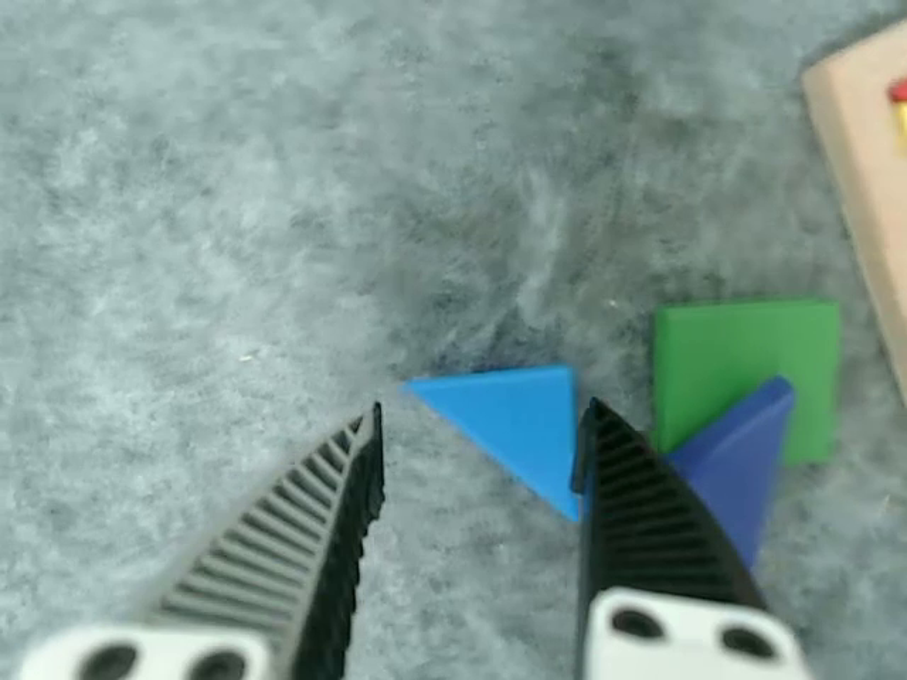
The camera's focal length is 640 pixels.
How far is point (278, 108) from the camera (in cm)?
12.5
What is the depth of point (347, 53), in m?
0.123
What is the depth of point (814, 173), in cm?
12.9
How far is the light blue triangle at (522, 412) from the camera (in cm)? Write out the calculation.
True size ≈ 2.3 cm
Edges: (489, 454), (562, 365)
Size in the image = sqrt((562 - 489)^2 + (454 - 365)^2) = 115 px
Distance from the camera = focal length * true size / size in the image = 640 * 2.3 / 115 = 12.8 cm
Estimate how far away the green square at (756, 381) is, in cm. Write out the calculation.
True size ≈ 3.6 cm
Edges: (655, 381), (835, 381)
Size in the image = 835 - 655 = 180 px
Distance from the camera = focal length * true size / size in the image = 640 * 3.6 / 180 = 12.8 cm
